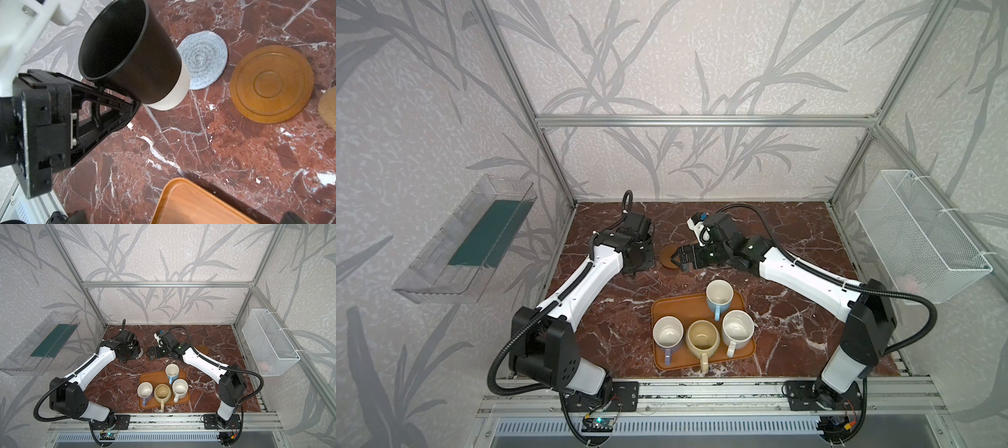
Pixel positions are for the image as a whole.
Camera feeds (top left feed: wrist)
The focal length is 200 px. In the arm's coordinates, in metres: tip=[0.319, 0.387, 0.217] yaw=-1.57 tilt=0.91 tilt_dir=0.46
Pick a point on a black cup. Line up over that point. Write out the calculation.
Black cup: pixel (132, 54)
Going straight down, the gripper lands at: (254, 191)
Offset right in the image ~ -0.047 m
Offset up in the image ~ 0.107 m
Image right, in the arm's axes = (cos(yaw), sin(yaw)) = (cos(-1.57), sin(-1.57)) = (0.001, -1.000)
Image up, in the arm's axes = (-sin(yaw), cos(yaw)) = (1.000, 0.001)
Move = offset right * image right + offset up * image up = -0.047 * (0.001, -1.000) + 0.107 * (1.000, 0.001) = (0.107, 0.047) m
Goal = tip + move = (0.319, 0.387) + (0.107, 0.047) = (0.426, 0.434) m
Length of the move = sqrt(0.107**2 + 0.047**2) = 0.117 m
Already lined up (within 0.02 m)? 0.117 >= 0.02, so no
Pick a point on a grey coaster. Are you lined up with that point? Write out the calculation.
Grey coaster: pixel (206, 60)
Going straight down, the gripper lands at: (254, 191)
Offset right in the image ~ -0.055 m
Offset up in the image ~ 0.201 m
Image right, in the arm's axes = (cos(yaw), sin(yaw)) = (cos(-1.57), sin(-1.57)) = (0.001, -1.000)
Image up, in the arm's axes = (-sin(yaw), cos(yaw)) = (1.000, 0.001)
Move = offset right * image right + offset up * image up = -0.055 * (0.001, -1.000) + 0.201 * (1.000, 0.001) = (0.201, 0.055) m
Goal = tip + move = (0.319, 0.387) + (0.201, 0.055) = (0.520, 0.442) m
Length of the move = sqrt(0.201**2 + 0.055**2) = 0.208 m
Lined up (within 0.02 m)? 0.208 >= 0.02, so no
